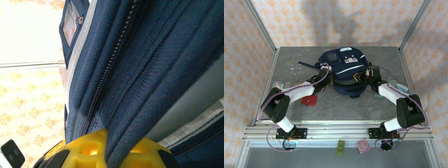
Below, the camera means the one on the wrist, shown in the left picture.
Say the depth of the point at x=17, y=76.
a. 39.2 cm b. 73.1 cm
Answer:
b. 73.1 cm
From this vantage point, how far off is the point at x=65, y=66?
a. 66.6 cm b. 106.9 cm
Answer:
a. 66.6 cm
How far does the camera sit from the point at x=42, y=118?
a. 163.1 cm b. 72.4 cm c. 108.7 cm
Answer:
b. 72.4 cm
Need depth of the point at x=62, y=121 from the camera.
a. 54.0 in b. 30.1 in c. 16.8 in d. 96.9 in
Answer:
b. 30.1 in
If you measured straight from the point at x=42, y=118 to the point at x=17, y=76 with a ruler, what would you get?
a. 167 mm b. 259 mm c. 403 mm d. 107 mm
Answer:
b. 259 mm
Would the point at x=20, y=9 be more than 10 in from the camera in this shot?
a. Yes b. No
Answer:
a. Yes
